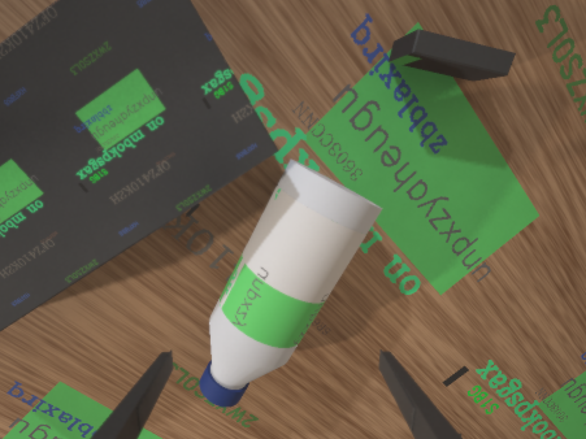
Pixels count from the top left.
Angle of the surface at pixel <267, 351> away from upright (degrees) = 83
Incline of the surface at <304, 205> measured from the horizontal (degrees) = 36
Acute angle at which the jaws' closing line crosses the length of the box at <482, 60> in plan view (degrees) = 10
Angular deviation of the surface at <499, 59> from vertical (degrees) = 89
